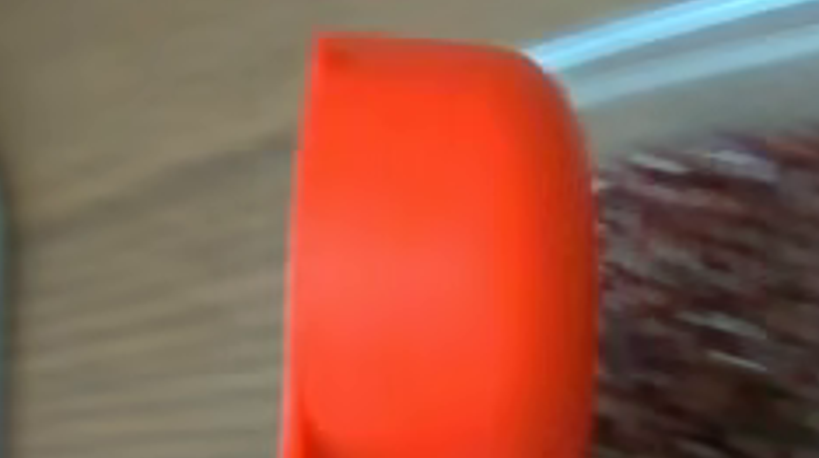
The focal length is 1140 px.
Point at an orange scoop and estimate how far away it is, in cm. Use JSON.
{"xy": [439, 232], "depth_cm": 10.2}
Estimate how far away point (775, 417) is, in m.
0.216
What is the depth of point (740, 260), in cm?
22.0
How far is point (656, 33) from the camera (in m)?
0.193
